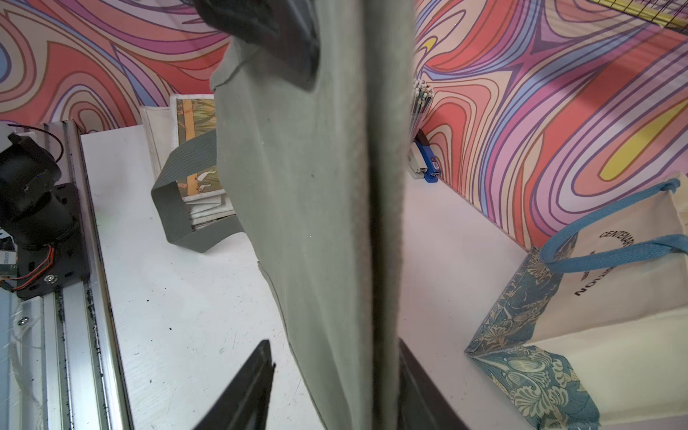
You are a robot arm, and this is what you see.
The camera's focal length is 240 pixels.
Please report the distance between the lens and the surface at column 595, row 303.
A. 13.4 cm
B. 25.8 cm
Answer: B. 25.8 cm
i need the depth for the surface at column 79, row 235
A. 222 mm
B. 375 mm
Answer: B. 375 mm
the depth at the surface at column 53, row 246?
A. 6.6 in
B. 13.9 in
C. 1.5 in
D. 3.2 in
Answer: B. 13.9 in
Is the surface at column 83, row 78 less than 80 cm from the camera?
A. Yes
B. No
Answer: A. Yes
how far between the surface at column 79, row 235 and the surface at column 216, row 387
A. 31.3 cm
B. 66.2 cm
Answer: A. 31.3 cm
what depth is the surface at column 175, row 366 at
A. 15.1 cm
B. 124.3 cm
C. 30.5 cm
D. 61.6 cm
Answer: C. 30.5 cm
